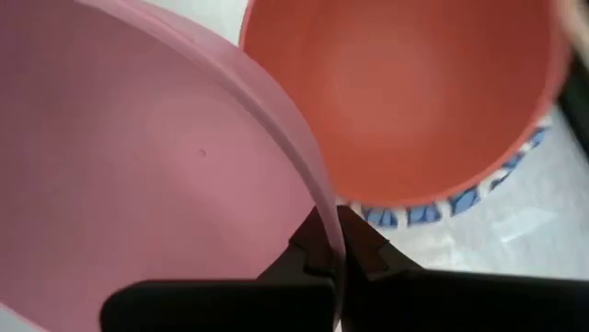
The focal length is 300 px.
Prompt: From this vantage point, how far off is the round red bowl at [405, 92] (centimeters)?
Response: approximately 20.2 cm

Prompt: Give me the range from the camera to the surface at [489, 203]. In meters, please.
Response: approximately 0.239 m

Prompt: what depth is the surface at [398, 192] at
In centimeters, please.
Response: approximately 17.0 cm

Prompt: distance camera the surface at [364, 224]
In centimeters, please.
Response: approximately 8.7 cm

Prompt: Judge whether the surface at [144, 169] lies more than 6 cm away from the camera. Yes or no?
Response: yes

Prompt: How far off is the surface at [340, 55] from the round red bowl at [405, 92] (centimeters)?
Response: approximately 5.1 cm

